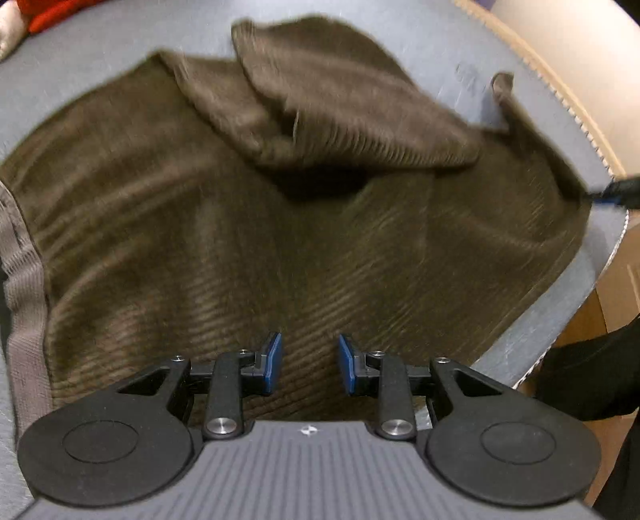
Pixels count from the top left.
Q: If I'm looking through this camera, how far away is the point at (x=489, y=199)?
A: Roughly 28.4 cm
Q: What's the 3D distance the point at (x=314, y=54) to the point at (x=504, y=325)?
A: Roughly 37.3 cm
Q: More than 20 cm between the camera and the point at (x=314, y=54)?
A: Yes
